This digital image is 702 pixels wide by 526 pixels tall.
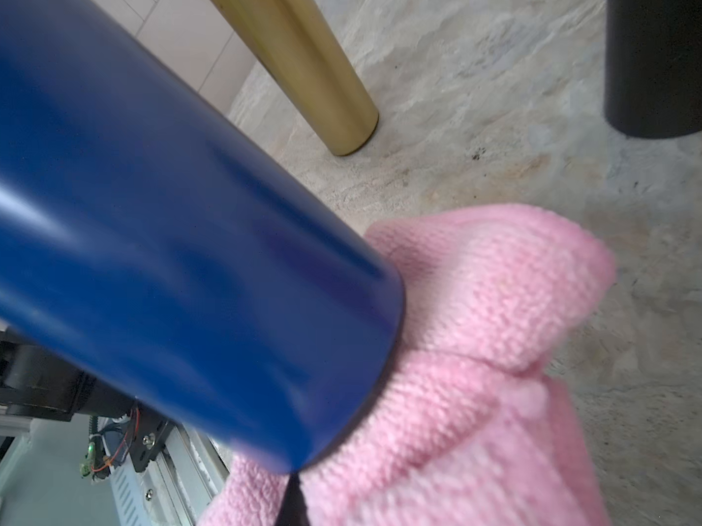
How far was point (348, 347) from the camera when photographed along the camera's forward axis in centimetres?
6.6

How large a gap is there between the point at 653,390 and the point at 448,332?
0.17m

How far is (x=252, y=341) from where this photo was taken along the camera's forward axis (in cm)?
6.1

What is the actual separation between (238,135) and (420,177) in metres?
0.25

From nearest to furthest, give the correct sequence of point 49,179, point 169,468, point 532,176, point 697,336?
point 49,179, point 697,336, point 532,176, point 169,468

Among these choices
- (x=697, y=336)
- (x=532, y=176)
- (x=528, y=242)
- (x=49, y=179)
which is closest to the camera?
(x=49, y=179)

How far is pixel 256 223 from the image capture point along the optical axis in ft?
0.21

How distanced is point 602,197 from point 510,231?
196 mm

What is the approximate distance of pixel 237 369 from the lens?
6.0 centimetres

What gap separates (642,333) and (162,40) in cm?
76.7

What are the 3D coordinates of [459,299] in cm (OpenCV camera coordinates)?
(2.2, 0.7, 7.1)

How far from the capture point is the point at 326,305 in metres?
0.07

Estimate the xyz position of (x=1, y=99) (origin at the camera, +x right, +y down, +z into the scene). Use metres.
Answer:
(-0.055, -0.024, 0.047)

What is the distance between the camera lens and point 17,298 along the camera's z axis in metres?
0.05

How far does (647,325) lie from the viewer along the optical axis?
0.18 metres

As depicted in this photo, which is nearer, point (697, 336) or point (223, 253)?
point (223, 253)

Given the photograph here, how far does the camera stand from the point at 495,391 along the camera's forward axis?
62mm

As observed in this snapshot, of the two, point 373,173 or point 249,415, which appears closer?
point 249,415

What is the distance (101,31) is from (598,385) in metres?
0.24

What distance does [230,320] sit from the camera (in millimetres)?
59

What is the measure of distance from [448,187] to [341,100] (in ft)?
0.45

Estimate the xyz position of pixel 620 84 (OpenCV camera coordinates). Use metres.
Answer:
(0.153, -0.095, 0.213)

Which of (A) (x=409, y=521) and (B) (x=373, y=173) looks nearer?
(A) (x=409, y=521)
